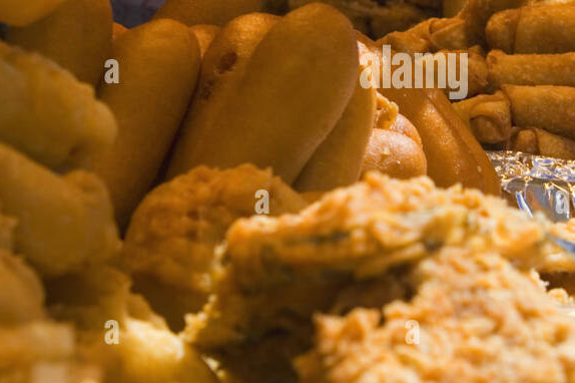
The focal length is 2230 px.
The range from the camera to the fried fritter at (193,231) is 84.1 centimeters.
